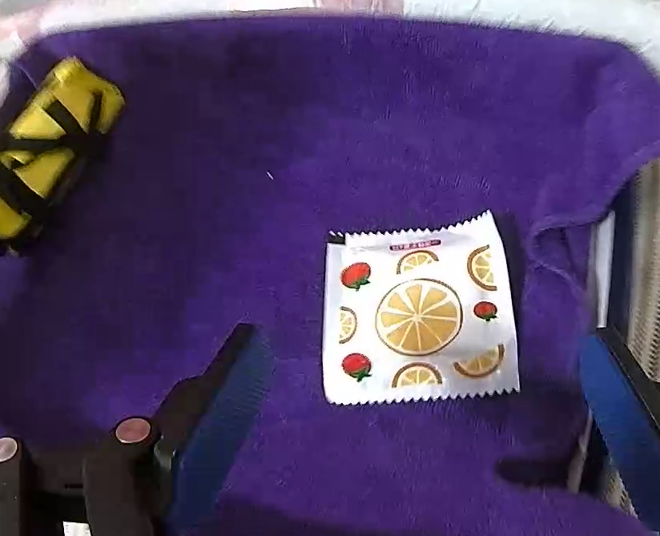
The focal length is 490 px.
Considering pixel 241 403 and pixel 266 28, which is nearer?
pixel 241 403

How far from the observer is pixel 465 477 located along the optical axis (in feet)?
0.462

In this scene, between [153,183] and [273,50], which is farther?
[153,183]

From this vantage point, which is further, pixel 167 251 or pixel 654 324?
pixel 167 251

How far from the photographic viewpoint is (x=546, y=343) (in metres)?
0.146

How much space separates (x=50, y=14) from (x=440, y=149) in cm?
27.1

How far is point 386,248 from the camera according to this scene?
0.177m

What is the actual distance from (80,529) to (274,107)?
0.220 metres

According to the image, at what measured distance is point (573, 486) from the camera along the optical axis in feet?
0.394

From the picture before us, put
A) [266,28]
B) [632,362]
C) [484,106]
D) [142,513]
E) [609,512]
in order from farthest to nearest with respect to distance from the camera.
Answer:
[266,28] → [484,106] → [609,512] → [632,362] → [142,513]

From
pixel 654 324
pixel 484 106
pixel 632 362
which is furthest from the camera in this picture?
pixel 484 106

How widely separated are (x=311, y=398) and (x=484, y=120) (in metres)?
0.120

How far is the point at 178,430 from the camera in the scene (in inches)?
3.16

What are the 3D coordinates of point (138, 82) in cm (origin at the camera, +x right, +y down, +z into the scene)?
(-10.7, -9.4, 23.7)

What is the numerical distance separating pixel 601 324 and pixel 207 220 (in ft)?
0.519

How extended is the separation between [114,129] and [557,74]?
21.8cm

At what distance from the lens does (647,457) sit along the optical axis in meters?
0.068

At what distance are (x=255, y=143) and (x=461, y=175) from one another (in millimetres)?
92

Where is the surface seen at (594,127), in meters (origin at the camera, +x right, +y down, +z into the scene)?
(0.089, -0.047, 0.145)

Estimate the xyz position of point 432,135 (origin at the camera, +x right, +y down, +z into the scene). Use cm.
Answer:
(3.9, -5.1, 18.2)

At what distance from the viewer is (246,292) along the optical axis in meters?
0.190

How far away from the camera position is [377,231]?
0.181m

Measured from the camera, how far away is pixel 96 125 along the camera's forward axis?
0.229 meters
